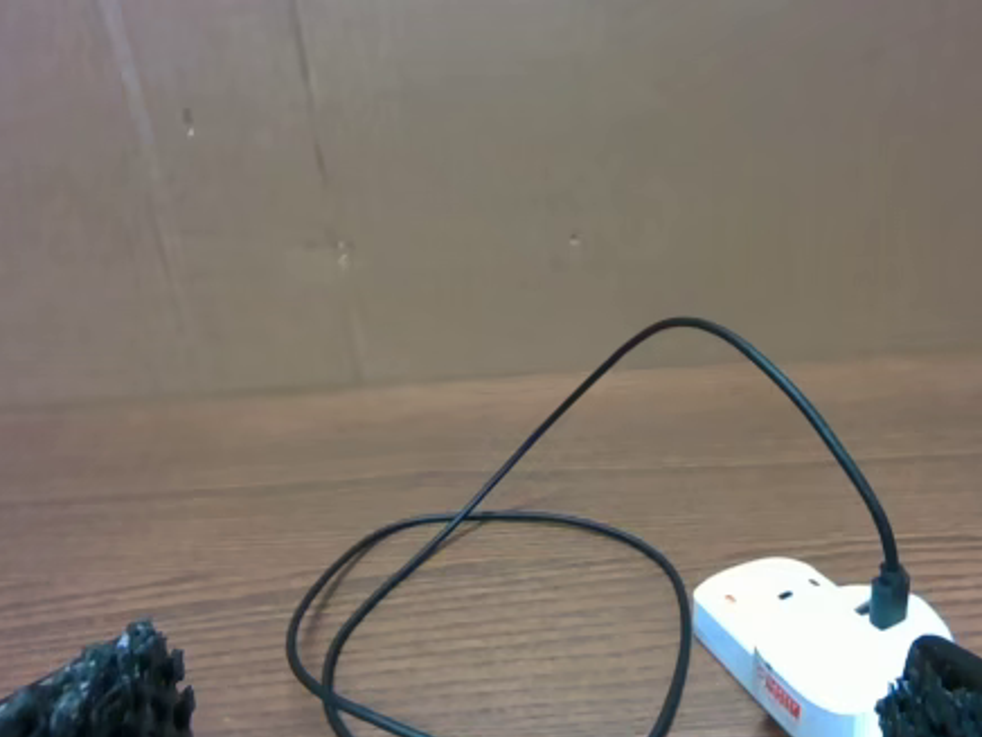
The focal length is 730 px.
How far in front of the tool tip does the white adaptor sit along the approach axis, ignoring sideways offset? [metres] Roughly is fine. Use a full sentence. The approach depth from the fingertips to the white adaptor is about 0.14 m.
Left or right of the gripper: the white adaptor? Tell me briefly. The white adaptor is positioned to the gripper's right.
